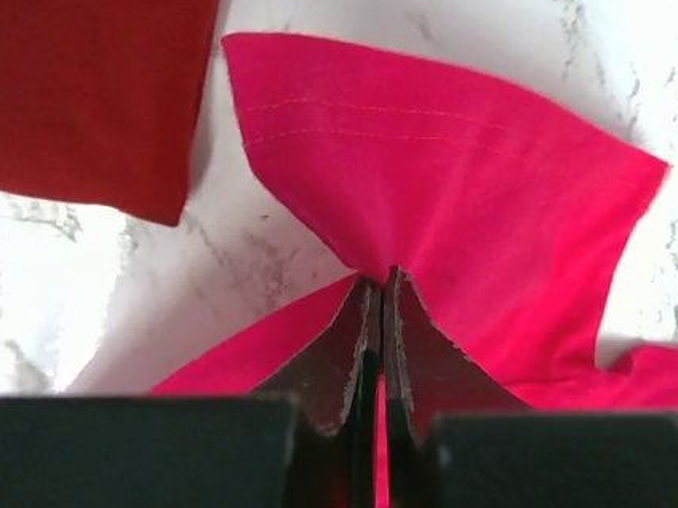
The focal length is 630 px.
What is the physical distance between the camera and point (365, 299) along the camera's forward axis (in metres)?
0.121

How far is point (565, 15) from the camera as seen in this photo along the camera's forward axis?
224 millimetres

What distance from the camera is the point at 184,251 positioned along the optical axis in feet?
0.783

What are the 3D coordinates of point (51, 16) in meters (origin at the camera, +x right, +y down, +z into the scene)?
(-0.086, -0.071, 0.189)

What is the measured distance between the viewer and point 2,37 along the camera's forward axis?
0.189 m

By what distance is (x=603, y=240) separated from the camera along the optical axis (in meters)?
0.246

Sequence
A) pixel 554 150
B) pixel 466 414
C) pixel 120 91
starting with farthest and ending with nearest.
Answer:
pixel 554 150 > pixel 120 91 > pixel 466 414

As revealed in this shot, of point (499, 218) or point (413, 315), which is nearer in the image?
point (413, 315)

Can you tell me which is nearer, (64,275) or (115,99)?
(115,99)

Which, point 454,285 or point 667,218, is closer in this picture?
point 454,285

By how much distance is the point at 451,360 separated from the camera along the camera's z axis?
91 millimetres

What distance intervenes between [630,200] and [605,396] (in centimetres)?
9.1

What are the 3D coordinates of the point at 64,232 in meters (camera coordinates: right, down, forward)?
(-0.097, -0.008, 0.230)

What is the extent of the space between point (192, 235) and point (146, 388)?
66 mm

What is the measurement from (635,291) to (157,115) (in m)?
0.212

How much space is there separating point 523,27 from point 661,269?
12.7 centimetres

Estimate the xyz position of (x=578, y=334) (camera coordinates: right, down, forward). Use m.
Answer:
(0.102, 0.034, 0.262)

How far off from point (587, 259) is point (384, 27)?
0.398ft

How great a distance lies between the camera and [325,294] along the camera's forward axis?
0.247 meters

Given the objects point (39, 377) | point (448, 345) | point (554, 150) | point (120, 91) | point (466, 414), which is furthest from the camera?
point (39, 377)

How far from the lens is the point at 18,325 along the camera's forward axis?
241 mm

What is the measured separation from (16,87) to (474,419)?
0.203 m

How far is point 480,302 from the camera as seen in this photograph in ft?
0.725
